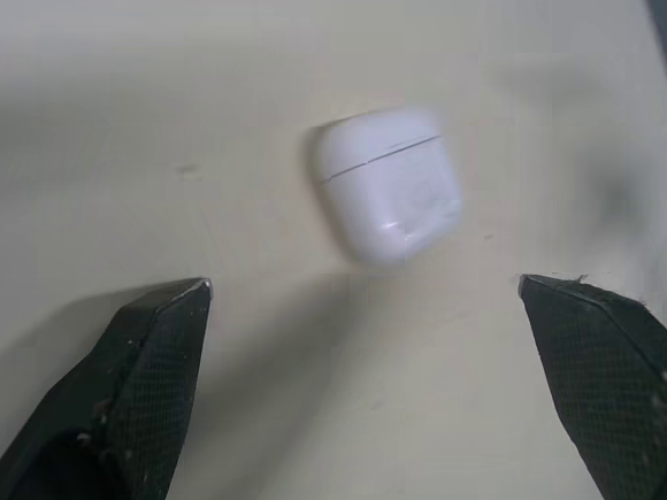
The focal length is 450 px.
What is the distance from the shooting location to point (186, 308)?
85 mm

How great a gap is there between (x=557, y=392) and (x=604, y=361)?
2.0 centimetres

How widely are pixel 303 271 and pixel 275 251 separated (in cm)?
1.0

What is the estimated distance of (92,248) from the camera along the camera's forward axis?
90 millimetres

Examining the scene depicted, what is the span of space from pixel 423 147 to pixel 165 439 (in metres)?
0.108

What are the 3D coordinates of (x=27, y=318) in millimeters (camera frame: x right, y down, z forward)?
(-56, 13, 81)

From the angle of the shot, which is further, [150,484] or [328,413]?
[328,413]

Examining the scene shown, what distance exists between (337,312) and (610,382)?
0.073 metres

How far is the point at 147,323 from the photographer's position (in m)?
0.069

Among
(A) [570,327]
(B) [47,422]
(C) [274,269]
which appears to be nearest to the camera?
(B) [47,422]

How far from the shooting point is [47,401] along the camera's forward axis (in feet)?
0.195

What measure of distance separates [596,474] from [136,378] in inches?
2.94

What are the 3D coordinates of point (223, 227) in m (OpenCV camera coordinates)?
(-0.026, -0.006, 0.109)

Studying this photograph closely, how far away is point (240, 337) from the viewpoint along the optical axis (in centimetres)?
10.9

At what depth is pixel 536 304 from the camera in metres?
0.096

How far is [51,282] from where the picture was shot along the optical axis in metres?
0.085

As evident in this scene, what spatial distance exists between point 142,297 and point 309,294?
1.89 inches

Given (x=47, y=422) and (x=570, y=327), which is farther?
(x=570, y=327)

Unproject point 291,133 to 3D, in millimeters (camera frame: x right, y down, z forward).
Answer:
(-11, -32, 125)

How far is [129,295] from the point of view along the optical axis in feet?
0.307

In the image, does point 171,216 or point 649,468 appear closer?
point 649,468

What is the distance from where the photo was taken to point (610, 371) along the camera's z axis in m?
0.068

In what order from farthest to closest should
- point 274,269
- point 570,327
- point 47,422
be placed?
point 274,269, point 570,327, point 47,422
